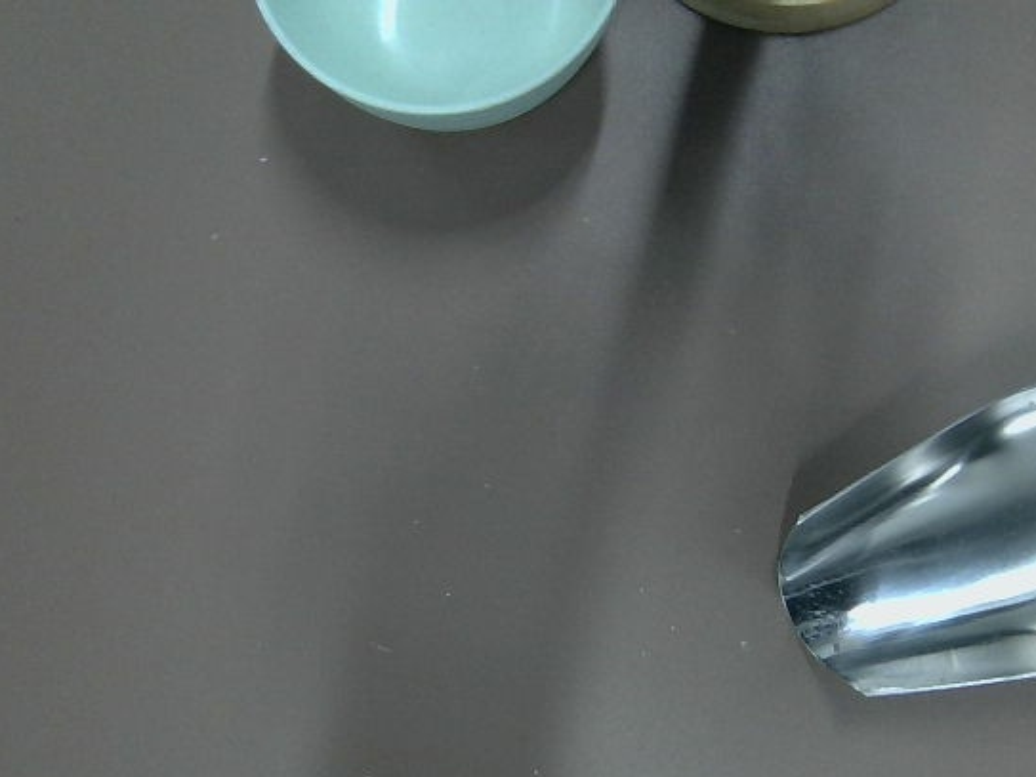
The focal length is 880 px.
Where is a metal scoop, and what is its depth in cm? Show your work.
Pixel: (1000, 541)
Endpoints: (975, 412), (1014, 680)
Size in pixels = √((1014 − 975)² + (680 − 412)²) = 271 px
True size ≈ 9.8 cm
Depth = focal length × true size ÷ size in pixels = 880 × 9.8 ÷ 271 = 31.8 cm
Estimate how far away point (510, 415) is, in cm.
34.5
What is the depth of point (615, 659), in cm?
33.7
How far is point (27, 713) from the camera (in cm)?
34.2
